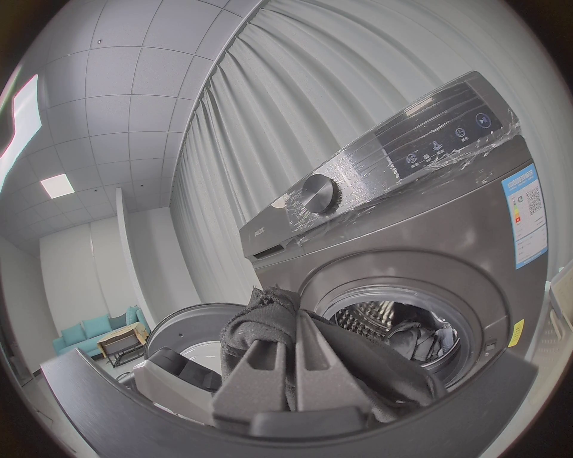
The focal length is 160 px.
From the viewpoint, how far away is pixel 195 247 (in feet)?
8.314

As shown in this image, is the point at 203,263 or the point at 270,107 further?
the point at 203,263

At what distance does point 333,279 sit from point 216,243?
178.4 centimetres

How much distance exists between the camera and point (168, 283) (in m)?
2.978

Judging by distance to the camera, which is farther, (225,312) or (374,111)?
(374,111)

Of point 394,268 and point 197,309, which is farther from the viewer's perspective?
point 197,309

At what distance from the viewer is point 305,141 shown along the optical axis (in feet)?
2.641

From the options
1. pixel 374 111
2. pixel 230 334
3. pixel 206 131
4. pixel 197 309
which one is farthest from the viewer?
pixel 206 131

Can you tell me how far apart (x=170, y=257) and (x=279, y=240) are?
412.7 centimetres

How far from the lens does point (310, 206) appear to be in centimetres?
24.1

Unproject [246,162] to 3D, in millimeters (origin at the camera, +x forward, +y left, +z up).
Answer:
(1127, 321, 514)

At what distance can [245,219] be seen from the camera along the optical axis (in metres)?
1.243

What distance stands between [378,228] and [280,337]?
18.8cm

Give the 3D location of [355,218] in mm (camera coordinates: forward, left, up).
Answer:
(210, -97, 14)

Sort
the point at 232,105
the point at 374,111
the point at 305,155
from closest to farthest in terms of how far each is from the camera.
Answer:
the point at 374,111 < the point at 305,155 < the point at 232,105

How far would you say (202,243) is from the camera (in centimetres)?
220.8

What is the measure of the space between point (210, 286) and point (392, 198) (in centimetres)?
284.3

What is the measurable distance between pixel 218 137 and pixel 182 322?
1.611 m

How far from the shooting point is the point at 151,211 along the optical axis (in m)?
3.282

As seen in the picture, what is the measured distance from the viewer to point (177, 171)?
111.24 inches

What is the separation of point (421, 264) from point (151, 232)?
4659 millimetres

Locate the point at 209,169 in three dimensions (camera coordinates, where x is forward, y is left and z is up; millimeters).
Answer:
(1603, 895, 670)

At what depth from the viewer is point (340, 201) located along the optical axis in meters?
0.216
